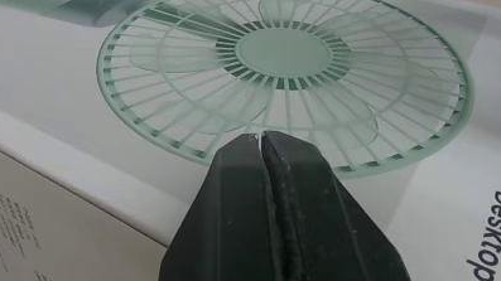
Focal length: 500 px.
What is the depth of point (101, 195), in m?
0.10
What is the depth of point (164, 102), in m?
0.13
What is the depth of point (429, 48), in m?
0.16
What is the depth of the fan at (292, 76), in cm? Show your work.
Physical size ≈ 10.5 cm
Edges: (99, 57), (471, 94)
Apparent size = sqrt((471 - 99)^2 + (94 - 57)^2) = 374 px
Depth = focal length * physical size / apparent size = 500 * 10.5 / 374 = 14.0 cm
